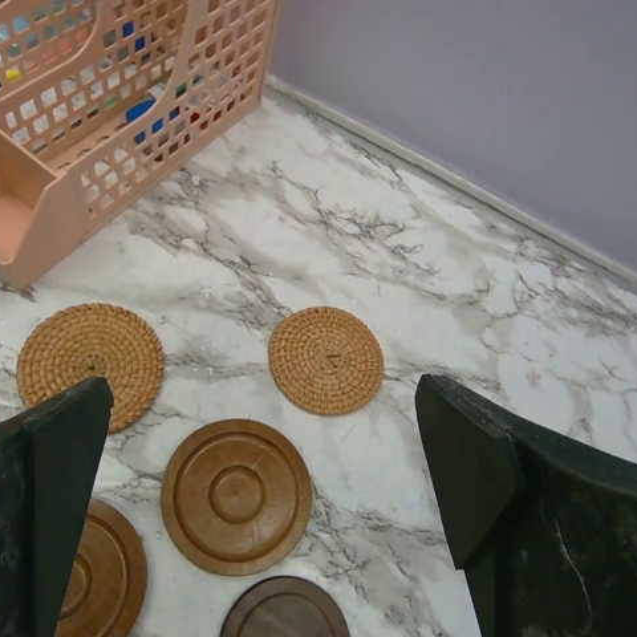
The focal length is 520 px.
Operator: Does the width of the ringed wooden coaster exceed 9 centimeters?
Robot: Yes
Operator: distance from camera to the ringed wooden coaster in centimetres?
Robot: 38
